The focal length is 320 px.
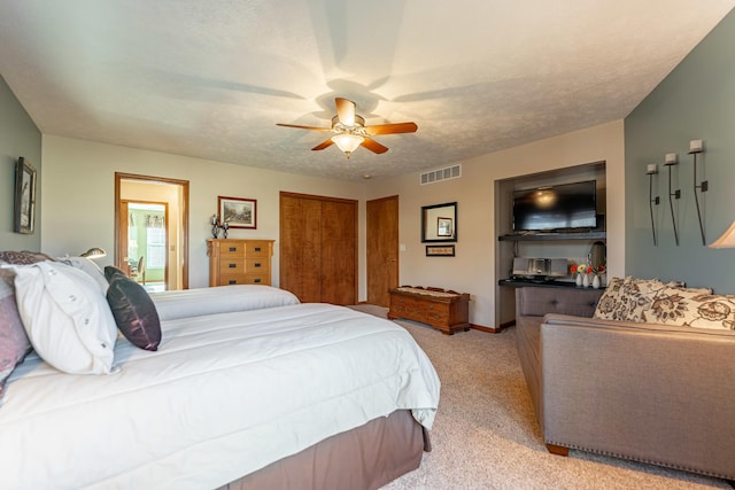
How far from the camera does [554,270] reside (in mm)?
4012

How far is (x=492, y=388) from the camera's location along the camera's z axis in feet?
8.46

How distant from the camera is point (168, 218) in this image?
265 inches

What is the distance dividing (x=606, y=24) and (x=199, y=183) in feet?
15.3

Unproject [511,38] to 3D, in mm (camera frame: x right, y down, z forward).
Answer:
(878, -1260, 1928)

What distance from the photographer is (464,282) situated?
457 cm

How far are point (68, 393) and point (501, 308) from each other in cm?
433

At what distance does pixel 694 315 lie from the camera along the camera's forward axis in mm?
1669

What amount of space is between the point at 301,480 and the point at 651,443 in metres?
1.67

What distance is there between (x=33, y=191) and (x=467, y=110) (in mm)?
4354

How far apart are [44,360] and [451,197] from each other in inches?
177

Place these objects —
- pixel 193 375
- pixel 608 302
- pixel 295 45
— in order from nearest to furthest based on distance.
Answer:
pixel 193 375 < pixel 295 45 < pixel 608 302

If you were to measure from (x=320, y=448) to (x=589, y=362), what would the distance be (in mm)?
1382

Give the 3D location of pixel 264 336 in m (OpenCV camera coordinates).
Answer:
(-0.47, 0.42, 1.45)

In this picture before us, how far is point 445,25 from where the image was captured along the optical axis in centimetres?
181

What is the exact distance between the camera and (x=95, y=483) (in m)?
0.88

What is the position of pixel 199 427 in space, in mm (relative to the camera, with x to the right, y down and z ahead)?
(-550, 597, 1034)

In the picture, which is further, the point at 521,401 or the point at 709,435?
the point at 521,401

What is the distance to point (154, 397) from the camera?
0.99 meters

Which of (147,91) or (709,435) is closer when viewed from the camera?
(709,435)

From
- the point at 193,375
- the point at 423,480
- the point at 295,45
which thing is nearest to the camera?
the point at 193,375

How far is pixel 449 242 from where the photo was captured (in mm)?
4777
